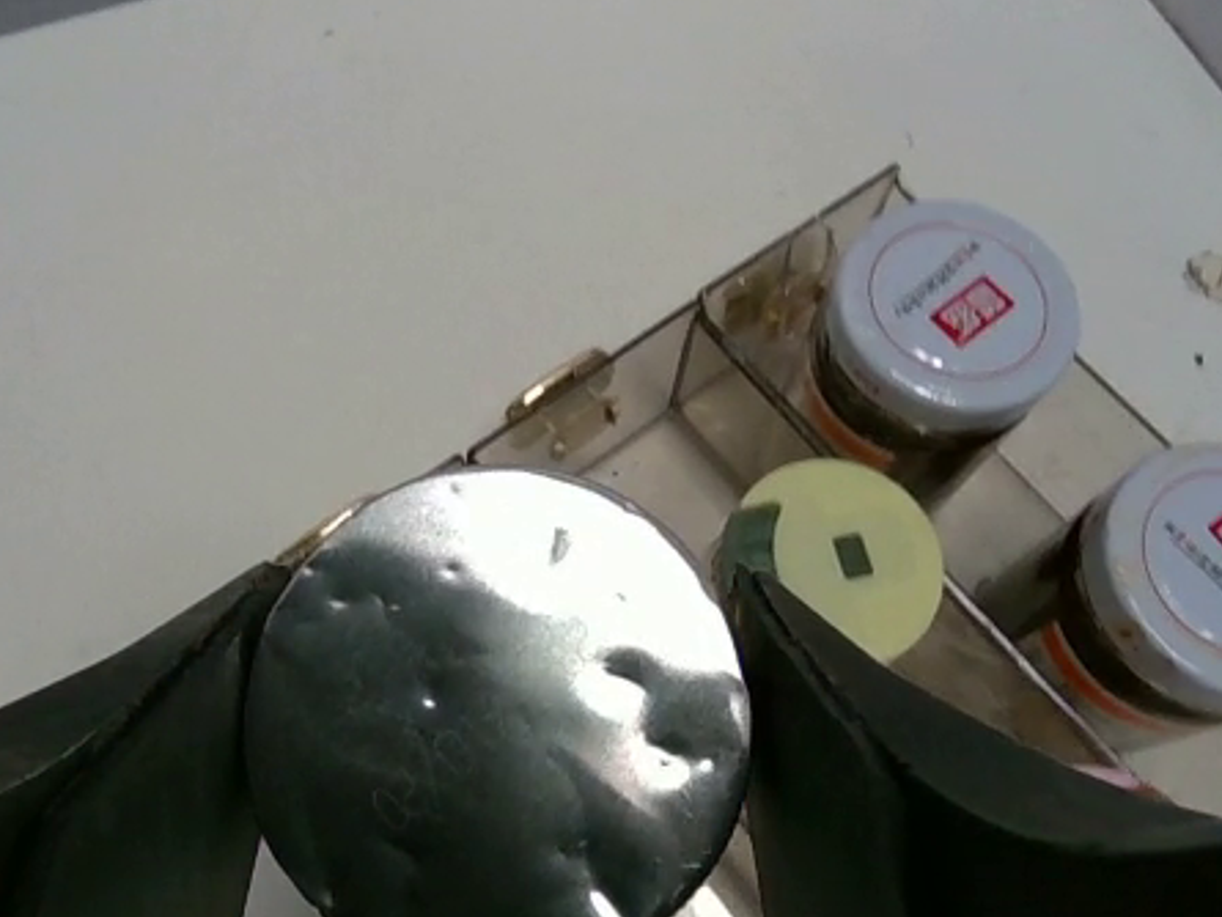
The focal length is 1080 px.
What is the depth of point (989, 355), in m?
0.258
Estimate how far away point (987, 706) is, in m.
0.295
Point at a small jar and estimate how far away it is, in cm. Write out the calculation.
Pixel: (951, 325)
Edge pixels: (830, 440), (1031, 233)
Span in pixels = √((1031 - 830)² + (440 - 233)²) = 289 px
Actual span ≈ 7.2 cm
Depth = focal length × actual span / span in pixels = 1080 × 7.2 / 289 = 26.9 cm
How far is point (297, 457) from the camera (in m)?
0.352
